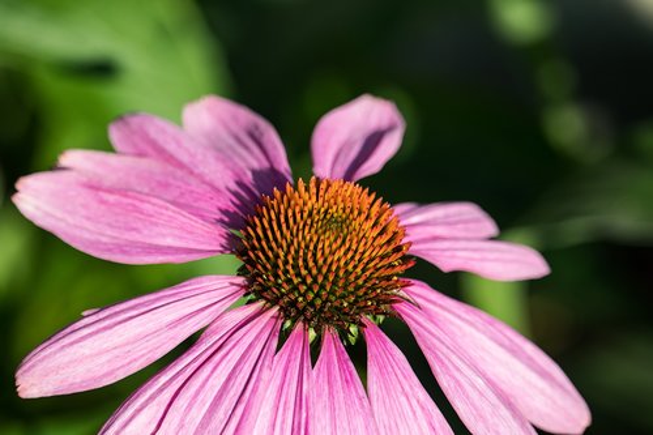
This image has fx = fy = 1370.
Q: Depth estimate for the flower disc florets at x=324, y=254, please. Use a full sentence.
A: The estimated depth of the flower disc florets at x=324, y=254 from the camera is 25.1 cm.
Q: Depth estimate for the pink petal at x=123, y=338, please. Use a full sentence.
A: The estimated depth of the pink petal at x=123, y=338 from the camera is 22.1 cm.
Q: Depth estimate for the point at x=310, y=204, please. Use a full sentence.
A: The estimated depth of the point at x=310, y=204 from the camera is 25.3 cm.
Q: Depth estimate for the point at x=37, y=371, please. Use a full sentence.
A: The estimated depth of the point at x=37, y=371 from the camera is 21.4 cm.
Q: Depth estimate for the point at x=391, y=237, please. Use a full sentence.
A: The estimated depth of the point at x=391, y=237 from the camera is 25.6 cm.
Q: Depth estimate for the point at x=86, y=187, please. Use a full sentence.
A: The estimated depth of the point at x=86, y=187 from the camera is 24.3 cm.
